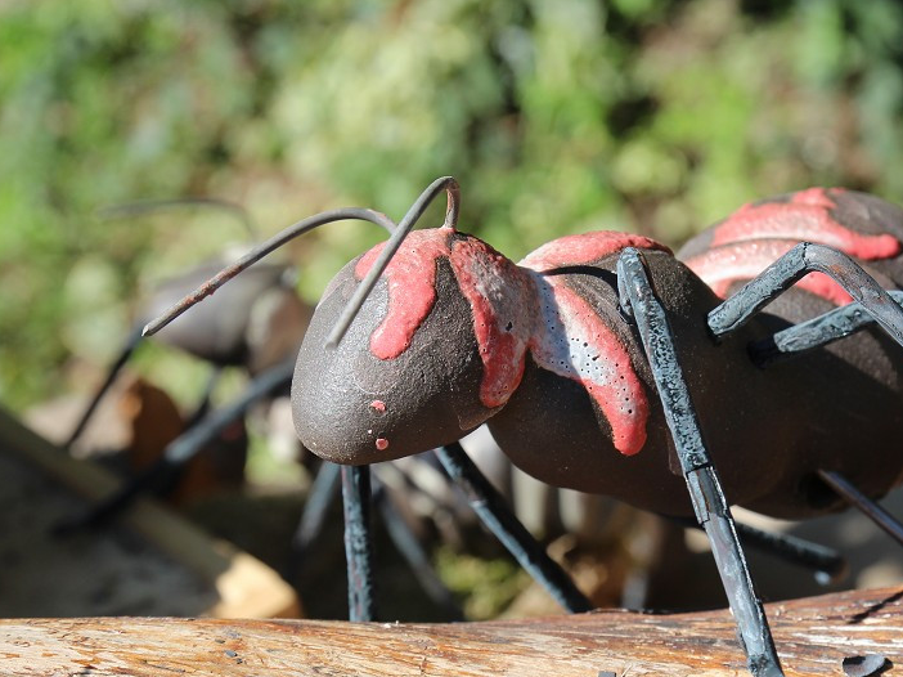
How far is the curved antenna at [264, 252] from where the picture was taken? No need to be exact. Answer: 79 cm
